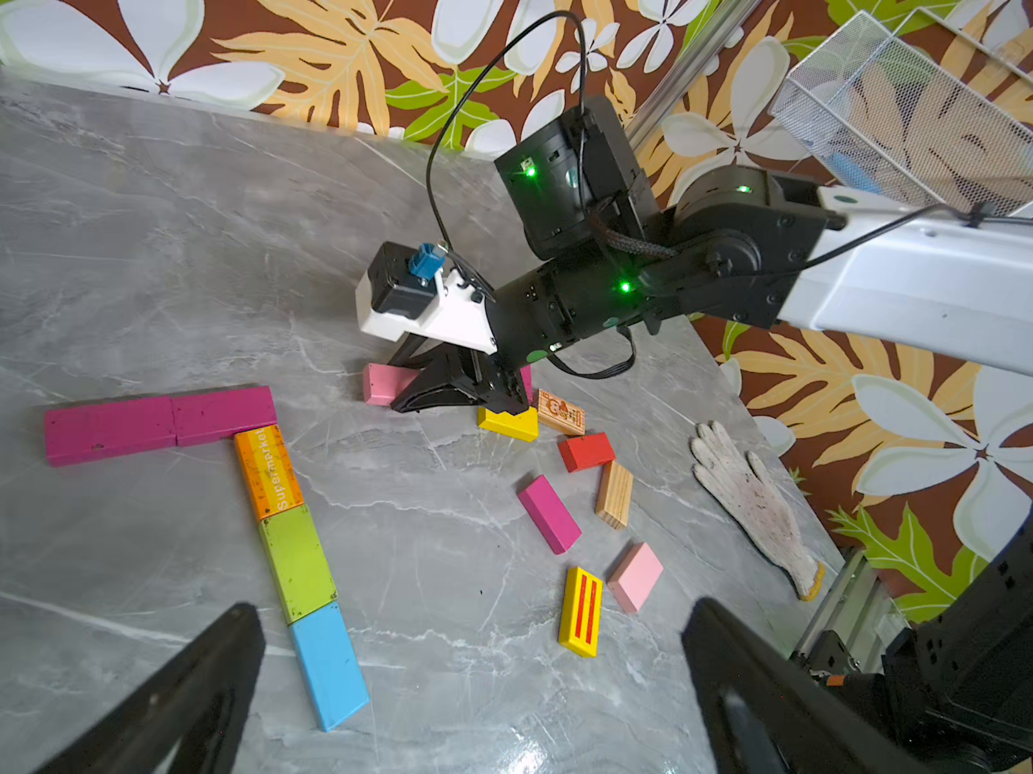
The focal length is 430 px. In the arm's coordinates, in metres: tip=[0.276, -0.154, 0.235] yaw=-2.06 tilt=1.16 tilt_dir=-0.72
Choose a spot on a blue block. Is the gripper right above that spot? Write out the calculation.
Blue block: at (327, 664)
Going straight down, the gripper lands at: (287, 687)
Offset right in the picture ~ 0.018 m
Offset up in the picture ~ 0.012 m
Picture right, in the arm's axes = (cos(yaw), sin(yaw)) = (cos(-2.06), sin(-2.06)) = (-0.470, -0.883)
Picture up, in the arm's axes = (-sin(yaw), cos(yaw)) = (0.883, -0.470)
Move = offset right * picture right + offset up * picture up = 0.018 * (-0.470, -0.883) + 0.012 * (0.883, -0.470) = (0.002, -0.022) m
Target = tip + move = (0.276, -0.154) + (0.002, -0.022) = (0.278, -0.176) m
Length of the move = sqrt(0.002**2 + (-0.022)**2) = 0.022 m
Lined up (within 0.02 m)? 0.022 >= 0.02, so no
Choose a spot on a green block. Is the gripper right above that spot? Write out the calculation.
Green block: at (297, 563)
Going straight down, the gripper lands at: (287, 687)
Offset right in the picture ~ -0.011 m (measured parallel to the ground, though from here the point appears right of the landing spot)
Offset up in the picture ~ 0.061 m
Picture right, in the arm's axes = (cos(yaw), sin(yaw)) = (cos(-2.06), sin(-2.06)) = (-0.470, -0.883)
Picture up, in the arm's axes = (-sin(yaw), cos(yaw)) = (0.883, -0.470)
Move = offset right * picture right + offset up * picture up = -0.011 * (-0.470, -0.883) + 0.061 * (0.883, -0.470) = (0.059, -0.019) m
Target = tip + move = (0.276, -0.154) + (0.059, -0.019) = (0.335, -0.173) m
Length of the move = sqrt(0.059**2 + (-0.019)**2) = 0.062 m
Lined up (within 0.02 m)? 0.062 >= 0.02, so no
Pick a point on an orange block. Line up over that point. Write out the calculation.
Orange block: at (268, 471)
Going straight down, the gripper lands at: (287, 687)
Offset right in the picture ~ -0.043 m
Offset up in the picture ~ 0.112 m
Picture right, in the arm's axes = (cos(yaw), sin(yaw)) = (cos(-2.06), sin(-2.06)) = (-0.470, -0.883)
Picture up, in the arm's axes = (-sin(yaw), cos(yaw)) = (0.883, -0.470)
Move = offset right * picture right + offset up * picture up = -0.043 * (-0.470, -0.883) + 0.112 * (0.883, -0.470) = (0.119, -0.015) m
Target = tip + move = (0.276, -0.154) + (0.119, -0.015) = (0.395, -0.169) m
Length of the move = sqrt(0.119**2 + (-0.015)**2) = 0.120 m
Already lined up (within 0.02 m)? 0.120 >= 0.02, so no
